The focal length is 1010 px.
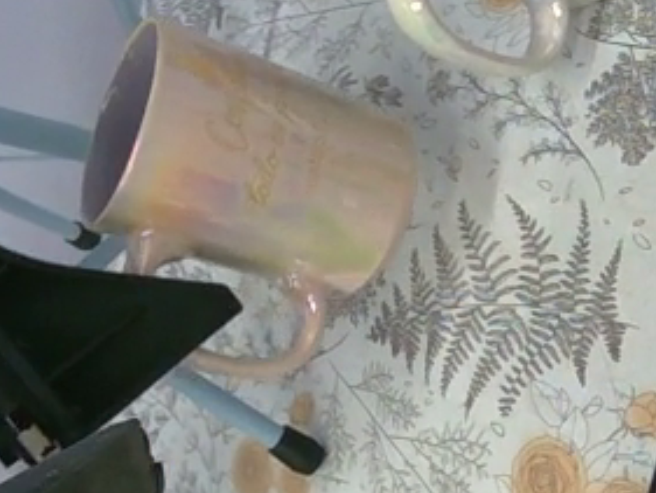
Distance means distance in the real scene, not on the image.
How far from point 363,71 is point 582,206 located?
0.588 feet

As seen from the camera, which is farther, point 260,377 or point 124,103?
point 260,377

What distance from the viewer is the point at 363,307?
20.64 inches

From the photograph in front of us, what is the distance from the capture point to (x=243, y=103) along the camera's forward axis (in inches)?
14.75

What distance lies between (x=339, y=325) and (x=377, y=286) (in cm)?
3.4

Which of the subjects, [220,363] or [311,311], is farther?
[220,363]

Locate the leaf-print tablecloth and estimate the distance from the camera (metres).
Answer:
(498,330), 0.446 metres

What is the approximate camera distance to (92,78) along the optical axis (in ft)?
2.658

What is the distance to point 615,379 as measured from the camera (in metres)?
0.393

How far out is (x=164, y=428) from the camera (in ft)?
2.172

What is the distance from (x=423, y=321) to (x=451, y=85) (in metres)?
0.116

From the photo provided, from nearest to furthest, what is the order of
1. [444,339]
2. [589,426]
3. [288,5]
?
[589,426], [444,339], [288,5]

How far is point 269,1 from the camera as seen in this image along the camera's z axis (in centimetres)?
64.3

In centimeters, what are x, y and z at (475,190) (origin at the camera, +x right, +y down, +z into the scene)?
(7.0, -2.6, 47.4)

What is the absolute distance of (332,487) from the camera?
51.9 centimetres

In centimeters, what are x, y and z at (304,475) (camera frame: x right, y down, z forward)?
(-1.1, 12.2, 53.3)

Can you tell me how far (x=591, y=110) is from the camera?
0.425 m

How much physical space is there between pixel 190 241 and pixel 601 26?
195mm
